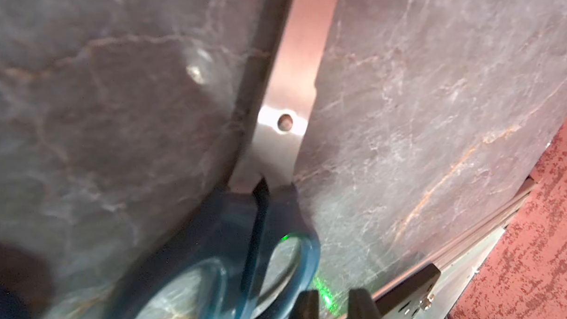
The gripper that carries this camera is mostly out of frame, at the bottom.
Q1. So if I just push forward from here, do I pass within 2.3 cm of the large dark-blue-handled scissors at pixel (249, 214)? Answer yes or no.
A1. No

